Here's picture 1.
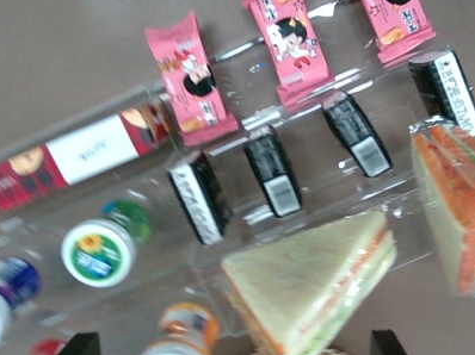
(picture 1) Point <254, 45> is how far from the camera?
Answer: 50.5 centimetres
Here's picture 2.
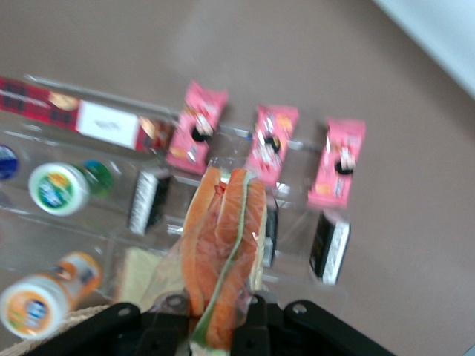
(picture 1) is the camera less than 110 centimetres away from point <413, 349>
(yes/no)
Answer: yes
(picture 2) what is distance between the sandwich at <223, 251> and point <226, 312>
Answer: 3.1 centimetres
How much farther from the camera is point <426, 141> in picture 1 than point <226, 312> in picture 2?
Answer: 25.0 centimetres
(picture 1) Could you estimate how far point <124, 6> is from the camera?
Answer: 50.8 centimetres
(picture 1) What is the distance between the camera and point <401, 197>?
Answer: 37.5 centimetres
